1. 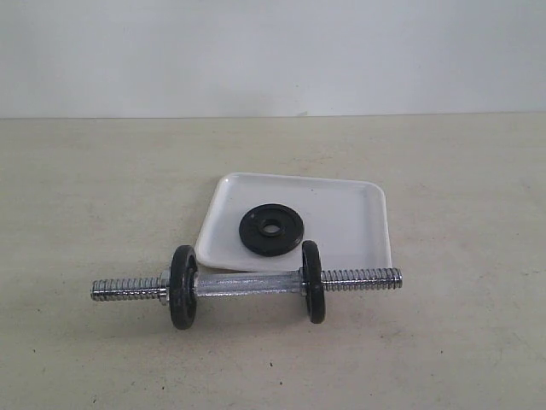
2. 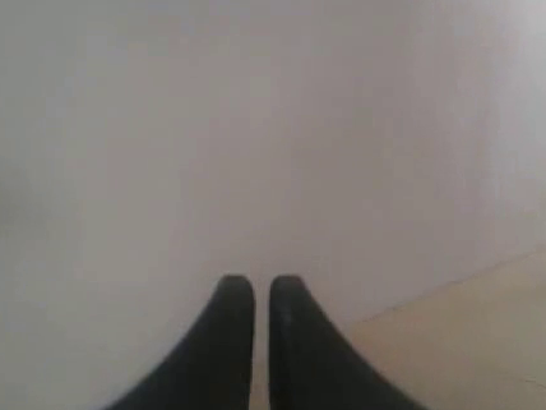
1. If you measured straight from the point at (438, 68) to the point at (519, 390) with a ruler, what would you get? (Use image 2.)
49.8 centimeters
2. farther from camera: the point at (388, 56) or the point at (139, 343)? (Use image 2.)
the point at (388, 56)
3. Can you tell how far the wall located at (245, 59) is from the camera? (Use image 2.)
76.9 centimeters
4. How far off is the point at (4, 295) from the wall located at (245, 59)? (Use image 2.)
38.2 centimeters
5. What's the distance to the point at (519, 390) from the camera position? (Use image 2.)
85.0 centimeters
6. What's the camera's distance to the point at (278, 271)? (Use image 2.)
88.2 centimeters
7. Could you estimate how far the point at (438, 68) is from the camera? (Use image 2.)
102.0 centimeters
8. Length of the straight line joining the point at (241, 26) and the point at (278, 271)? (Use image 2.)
33.8 centimeters
